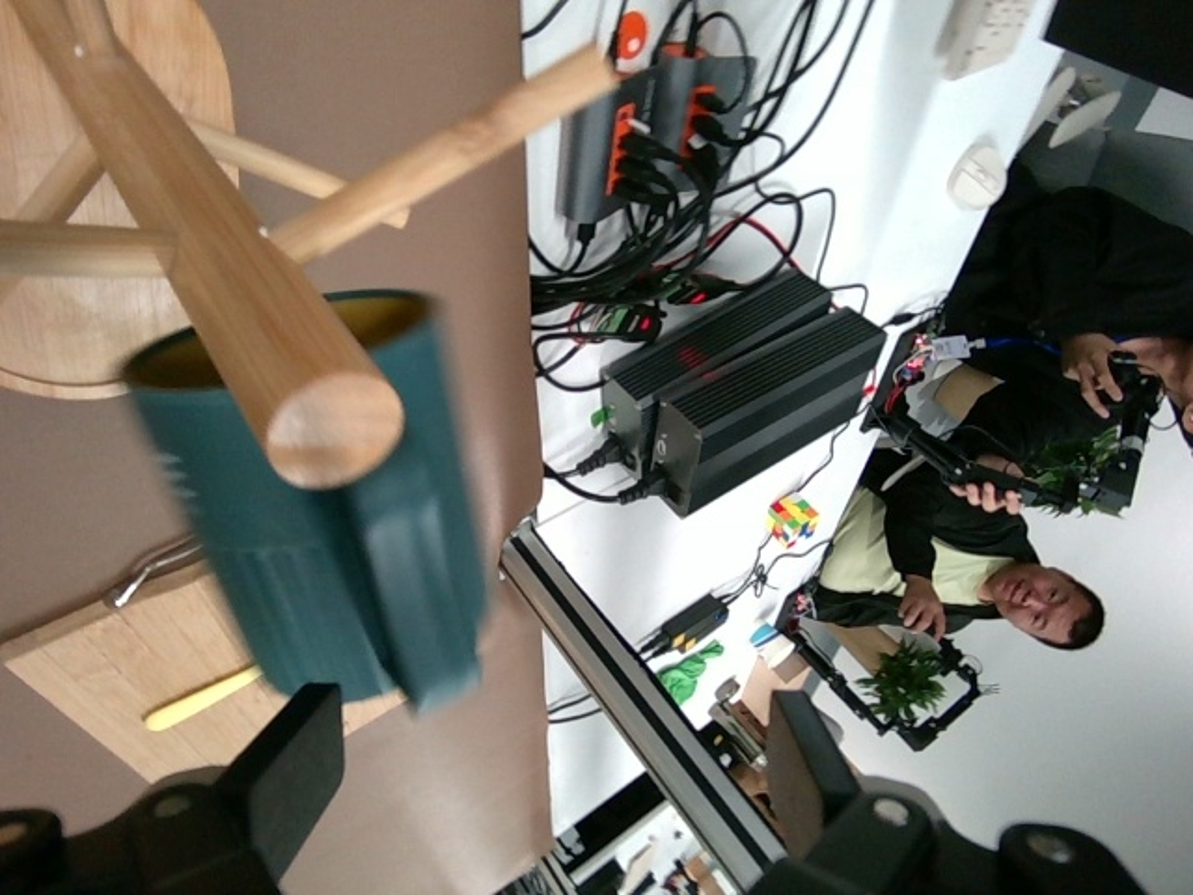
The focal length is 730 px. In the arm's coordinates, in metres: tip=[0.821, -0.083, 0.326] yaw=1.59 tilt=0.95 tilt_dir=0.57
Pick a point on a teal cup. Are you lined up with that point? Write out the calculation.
Teal cup: at (355, 582)
Spot straight below the gripper: (480, 621)
Error right in the picture ≈ -0.022 m
Error up in the picture ≈ 0.027 m
Picture right, in the arm's axes = (cos(yaw), sin(yaw)) = (cos(1.59), sin(1.59)) = (-0.019, 1.000)
Picture up, in the arm's axes = (-sin(yaw), cos(yaw)) = (-1.000, -0.019)
Move = error right × picture right + error up × picture up = -0.022 × (-0.019, 1.000) + 0.027 × (-1.000, -0.019) = (-0.027, -0.023) m
Target = tip + move = (0.821, -0.083) + (-0.027, -0.023) = (0.794, -0.106) m
Length of the move = √((-0.027)² + (-0.023)²) = 0.035 m
Lined up (within 0.02 m)? 0.035 ≥ 0.02, so no
